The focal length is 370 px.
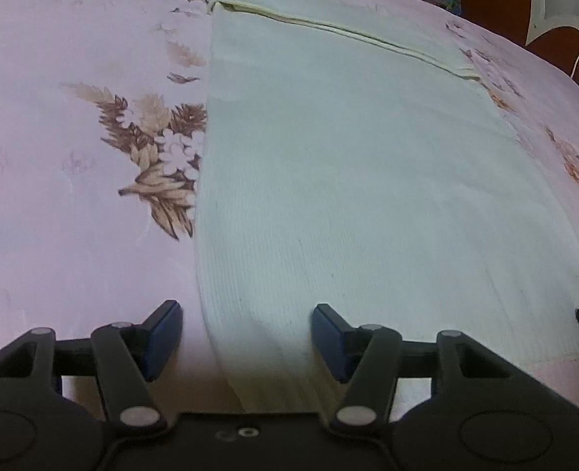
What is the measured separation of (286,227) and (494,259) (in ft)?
0.516

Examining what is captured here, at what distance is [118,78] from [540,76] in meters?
0.918

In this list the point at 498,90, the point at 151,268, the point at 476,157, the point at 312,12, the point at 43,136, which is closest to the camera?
the point at 151,268

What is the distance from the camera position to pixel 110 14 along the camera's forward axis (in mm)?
292

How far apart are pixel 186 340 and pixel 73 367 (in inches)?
2.49

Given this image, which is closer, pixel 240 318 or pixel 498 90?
pixel 240 318

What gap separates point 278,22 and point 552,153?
41.7cm

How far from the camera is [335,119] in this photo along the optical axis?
0.896 feet

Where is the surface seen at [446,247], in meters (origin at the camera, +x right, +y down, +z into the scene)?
(0.105, 0.008, 0.228)

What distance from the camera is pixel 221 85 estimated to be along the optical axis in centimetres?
25.9

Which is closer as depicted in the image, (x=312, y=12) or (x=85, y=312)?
(x=85, y=312)

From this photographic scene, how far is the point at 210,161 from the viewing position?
0.211 metres

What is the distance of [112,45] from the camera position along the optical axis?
25.8 cm

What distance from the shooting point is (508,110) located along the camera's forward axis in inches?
17.97

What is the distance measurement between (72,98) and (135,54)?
0.249ft

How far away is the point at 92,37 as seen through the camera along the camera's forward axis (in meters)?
0.259

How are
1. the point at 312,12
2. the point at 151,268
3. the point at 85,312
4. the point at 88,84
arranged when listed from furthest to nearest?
the point at 312,12 → the point at 88,84 → the point at 151,268 → the point at 85,312

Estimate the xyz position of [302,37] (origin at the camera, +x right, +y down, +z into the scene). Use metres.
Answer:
(0.018, -0.208, 0.351)

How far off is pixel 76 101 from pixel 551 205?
0.447 m

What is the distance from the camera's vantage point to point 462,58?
0.480m

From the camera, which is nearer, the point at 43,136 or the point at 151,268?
the point at 151,268

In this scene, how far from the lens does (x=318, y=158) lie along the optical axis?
23.9cm

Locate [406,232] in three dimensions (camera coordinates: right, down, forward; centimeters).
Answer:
(7.4, -0.2, 22.4)
